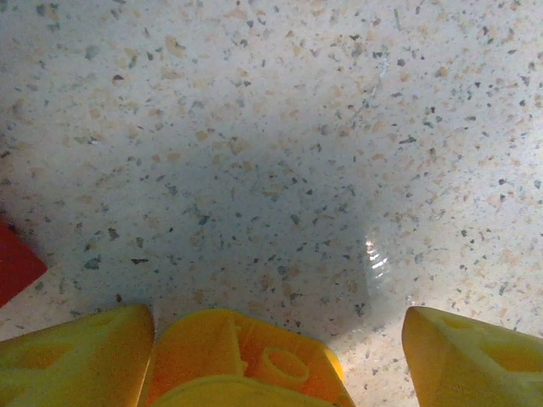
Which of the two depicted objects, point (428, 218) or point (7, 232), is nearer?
point (7, 232)

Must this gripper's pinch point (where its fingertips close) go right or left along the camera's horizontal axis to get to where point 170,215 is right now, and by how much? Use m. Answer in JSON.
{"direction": "left", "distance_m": 0.029}

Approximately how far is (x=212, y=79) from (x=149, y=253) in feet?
0.164

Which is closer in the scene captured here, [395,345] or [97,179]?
[97,179]

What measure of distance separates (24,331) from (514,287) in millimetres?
156

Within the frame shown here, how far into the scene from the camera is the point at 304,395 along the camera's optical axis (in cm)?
6.9

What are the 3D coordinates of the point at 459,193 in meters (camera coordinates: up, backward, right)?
(0.003, -0.106, 0.061)

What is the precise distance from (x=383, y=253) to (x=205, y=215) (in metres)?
0.057

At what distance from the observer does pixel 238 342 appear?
89 mm

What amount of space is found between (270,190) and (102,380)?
2.35 inches

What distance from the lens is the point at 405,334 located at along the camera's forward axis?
3.61 inches

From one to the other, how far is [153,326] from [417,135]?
0.317 feet

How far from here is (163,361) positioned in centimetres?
8.5

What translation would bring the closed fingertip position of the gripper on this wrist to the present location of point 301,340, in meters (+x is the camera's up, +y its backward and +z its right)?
(-0.007, -0.006, 0.008)

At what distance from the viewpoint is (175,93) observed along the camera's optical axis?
0.086 m

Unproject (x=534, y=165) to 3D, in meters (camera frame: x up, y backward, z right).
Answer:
(0.013, -0.110, 0.088)

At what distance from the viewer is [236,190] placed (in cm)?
9.3

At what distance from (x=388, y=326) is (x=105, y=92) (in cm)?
10.9

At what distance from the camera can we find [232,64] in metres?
0.087

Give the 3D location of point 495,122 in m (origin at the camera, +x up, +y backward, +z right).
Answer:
(0.026, -0.104, 0.072)

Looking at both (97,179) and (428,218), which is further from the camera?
(428,218)

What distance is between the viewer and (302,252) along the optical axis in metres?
0.099

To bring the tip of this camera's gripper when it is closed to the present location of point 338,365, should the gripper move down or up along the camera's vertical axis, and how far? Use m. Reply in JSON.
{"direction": "down", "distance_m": 0.018}

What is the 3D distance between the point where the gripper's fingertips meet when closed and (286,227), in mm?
27

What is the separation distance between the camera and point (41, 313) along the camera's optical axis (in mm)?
88
